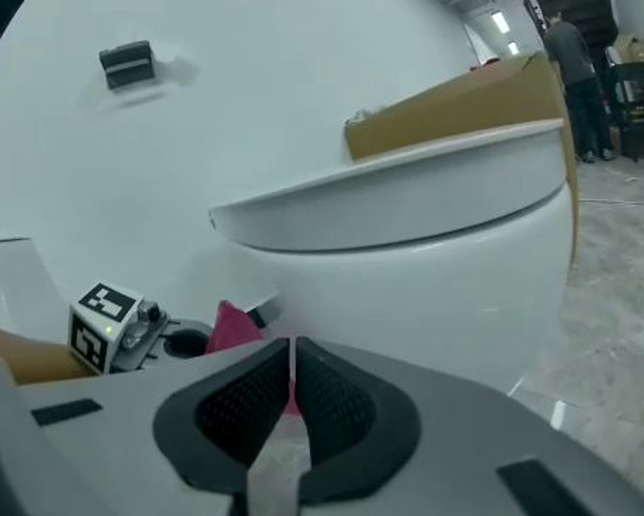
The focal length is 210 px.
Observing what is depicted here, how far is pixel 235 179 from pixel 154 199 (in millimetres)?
268

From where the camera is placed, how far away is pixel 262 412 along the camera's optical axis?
84 mm

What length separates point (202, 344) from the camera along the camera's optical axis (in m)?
0.230

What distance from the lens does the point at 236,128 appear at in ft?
2.026

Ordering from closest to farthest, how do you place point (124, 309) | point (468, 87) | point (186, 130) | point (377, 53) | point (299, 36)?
point (124, 309) < point (468, 87) < point (186, 130) < point (299, 36) < point (377, 53)

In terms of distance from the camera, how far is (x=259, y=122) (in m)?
0.657

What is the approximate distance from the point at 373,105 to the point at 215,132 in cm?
81.0

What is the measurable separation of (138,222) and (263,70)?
2.340 feet

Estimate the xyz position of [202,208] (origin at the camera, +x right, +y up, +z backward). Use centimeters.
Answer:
(-37.7, 15.4, -60.5)

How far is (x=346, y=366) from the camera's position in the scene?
8.4 centimetres

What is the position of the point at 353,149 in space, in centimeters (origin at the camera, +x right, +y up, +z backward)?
(14.4, 46.5, -86.7)

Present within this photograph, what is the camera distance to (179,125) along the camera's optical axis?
0.514 metres

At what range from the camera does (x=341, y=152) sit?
2.861 ft

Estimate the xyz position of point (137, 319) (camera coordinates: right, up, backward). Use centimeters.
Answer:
(-19.9, -7.3, -18.4)

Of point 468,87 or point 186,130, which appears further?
point 186,130

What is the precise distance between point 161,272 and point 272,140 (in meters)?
0.593

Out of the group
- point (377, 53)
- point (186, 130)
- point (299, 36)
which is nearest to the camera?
point (186, 130)

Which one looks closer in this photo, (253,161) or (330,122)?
(253,161)

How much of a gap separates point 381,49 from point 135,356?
65.80 inches

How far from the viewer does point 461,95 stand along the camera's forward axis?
45.2 cm

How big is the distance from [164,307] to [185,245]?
0.217 metres

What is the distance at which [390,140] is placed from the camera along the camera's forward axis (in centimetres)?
70.3

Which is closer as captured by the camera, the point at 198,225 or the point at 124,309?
the point at 124,309
